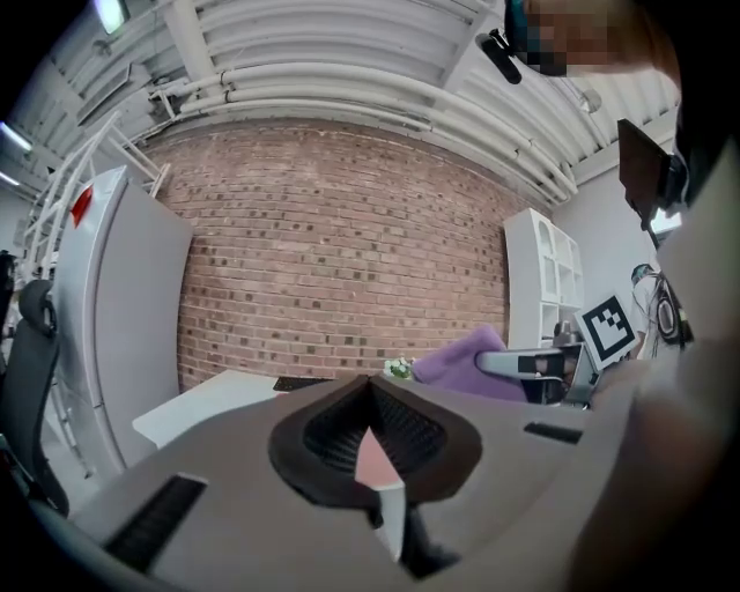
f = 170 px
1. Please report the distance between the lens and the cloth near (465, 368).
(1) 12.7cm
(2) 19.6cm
2
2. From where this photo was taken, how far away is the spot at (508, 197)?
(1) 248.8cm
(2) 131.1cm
2
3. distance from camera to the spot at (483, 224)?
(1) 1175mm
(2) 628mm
1
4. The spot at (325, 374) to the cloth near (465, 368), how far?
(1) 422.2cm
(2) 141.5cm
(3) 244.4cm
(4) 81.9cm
4
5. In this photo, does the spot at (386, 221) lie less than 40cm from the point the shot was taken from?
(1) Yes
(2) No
2
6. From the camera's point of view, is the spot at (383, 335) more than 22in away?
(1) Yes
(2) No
1
